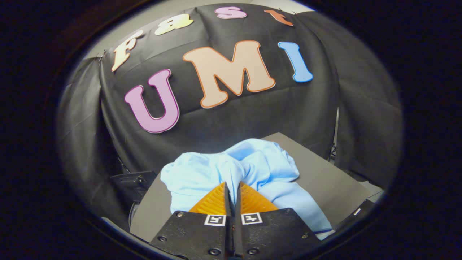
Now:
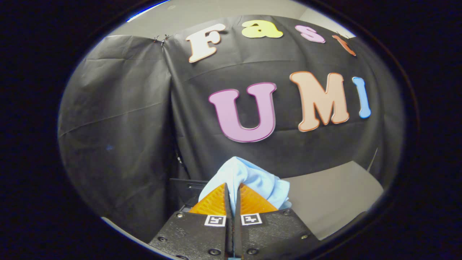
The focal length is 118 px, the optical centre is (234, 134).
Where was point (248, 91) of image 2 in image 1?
[149, 83]
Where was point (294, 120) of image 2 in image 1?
[199, 99]
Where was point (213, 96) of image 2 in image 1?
[127, 96]
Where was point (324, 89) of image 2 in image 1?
[229, 59]
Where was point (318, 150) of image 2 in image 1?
[240, 127]
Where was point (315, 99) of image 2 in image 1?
[216, 70]
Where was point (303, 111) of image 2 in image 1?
[202, 86]
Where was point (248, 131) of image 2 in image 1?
[159, 121]
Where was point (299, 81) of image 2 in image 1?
[192, 58]
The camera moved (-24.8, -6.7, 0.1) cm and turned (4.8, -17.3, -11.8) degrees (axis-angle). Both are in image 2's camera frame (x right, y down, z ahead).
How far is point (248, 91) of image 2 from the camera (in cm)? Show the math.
Same point in image 1: (149, 83)
Lens distortion: too large to triangulate
Depth by eye: about 48.1 cm
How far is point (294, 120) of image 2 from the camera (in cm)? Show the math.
Same point in image 1: (199, 99)
Lens distortion: too large to triangulate
Depth by eye: about 48.0 cm
